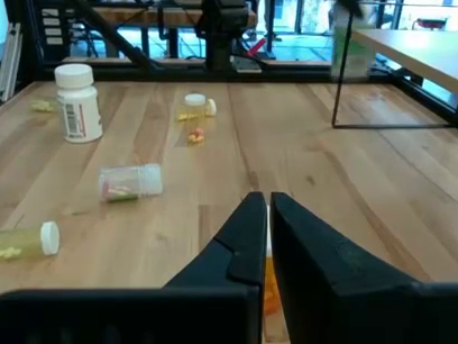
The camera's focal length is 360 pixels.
(1) Perspective aside, which is smaller, the vial near x=30, y=242 or the white bottle near x=80, y=116?
Solution: the vial
(2) would the white bottle near x=80, y=116 travel farther from the camera or closer to it on its way to the vial near x=30, y=242?
Solution: closer
(3) Ignoring horizontal offset, is the vial near x=30, y=242 down or up from the white bottle near x=80, y=116 in the frame?
Solution: down
